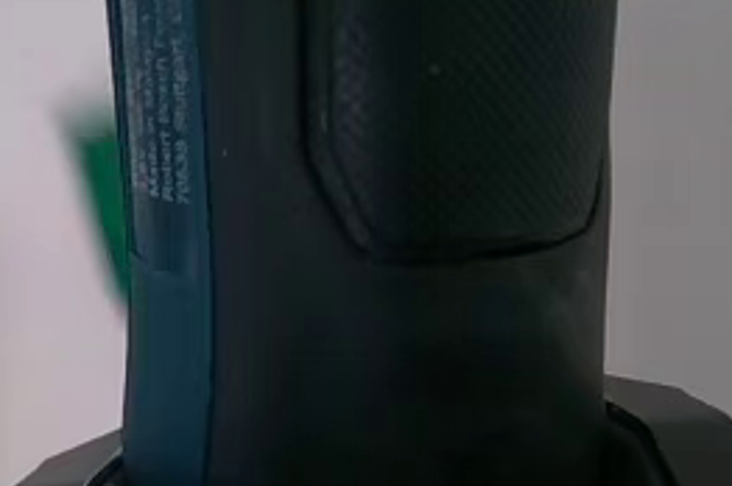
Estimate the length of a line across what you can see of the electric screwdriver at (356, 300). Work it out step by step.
Actual size: about 3.4 cm
Edge pixels: (129, 300), (604, 300)
Apparent size = 604 - 129 = 475 px
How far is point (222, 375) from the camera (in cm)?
7.4
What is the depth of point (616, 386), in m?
0.088
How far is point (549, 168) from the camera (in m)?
0.070
